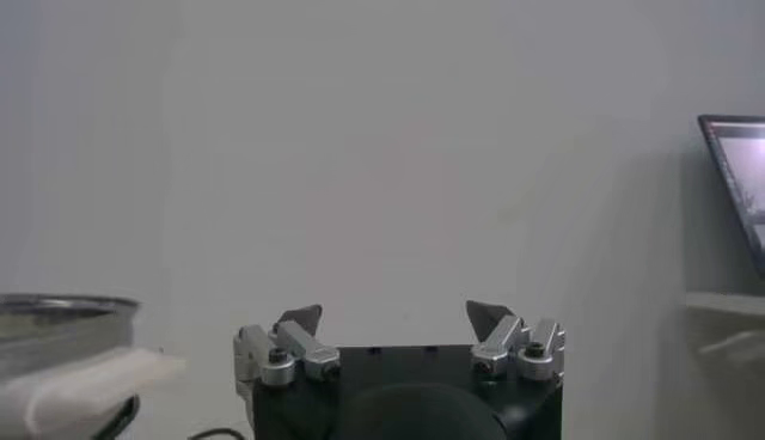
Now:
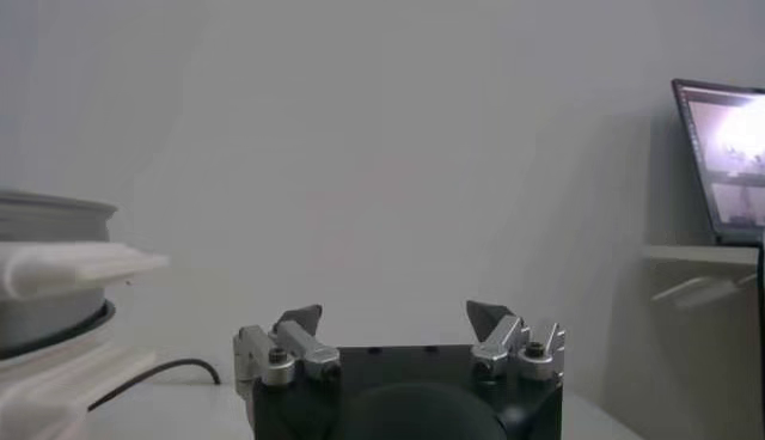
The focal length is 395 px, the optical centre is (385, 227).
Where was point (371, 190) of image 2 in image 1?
[390, 250]
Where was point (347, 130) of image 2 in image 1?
[363, 192]
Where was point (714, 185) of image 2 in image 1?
[756, 227]
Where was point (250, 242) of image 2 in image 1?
[273, 307]
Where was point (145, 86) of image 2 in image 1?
[173, 164]
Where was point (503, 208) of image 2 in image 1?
[527, 260]
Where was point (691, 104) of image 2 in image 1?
[722, 140]
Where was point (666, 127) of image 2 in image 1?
[696, 165]
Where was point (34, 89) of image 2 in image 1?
[77, 174]
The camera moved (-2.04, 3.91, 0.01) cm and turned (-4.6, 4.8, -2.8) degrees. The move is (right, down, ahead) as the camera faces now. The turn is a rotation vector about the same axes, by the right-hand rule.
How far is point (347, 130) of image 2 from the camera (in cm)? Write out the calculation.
Same point in image 1: (363, 192)
Lens distortion: small
Without the rotation = (363, 192) rotated by (4.6, -4.8, 2.8) degrees = (332, 157)
Disparity in y = 157 − 130 = 27 px
Pixels from centre = 157 − 227 = -70 px
Depth = (focal length × move down − pixels from centre × move ahead) / disparity = (395 × 3.91 − (-70) × 0.01) / 27 = (1544.45 − (-0.7)) / 27 = 1545.15 / 27 = 57.2 cm
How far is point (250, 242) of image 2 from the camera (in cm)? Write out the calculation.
Same point in image 1: (273, 307)
Lens distortion: small
Without the rotation = (273, 307) rotated by (4.6, -4.8, 2.8) degrees = (235, 270)
Disparity in y = 270 − 242 = 28 px
Pixels from centre = 270 − 227 = 43 px
Depth = (focal length × move down − pixels from centre × move ahead) / disparity = (395 × 3.91 − 43 × 0.01) / 28 = (1544.45 − 0.43) / 28 = 1544.02 / 28 = 55.1 cm
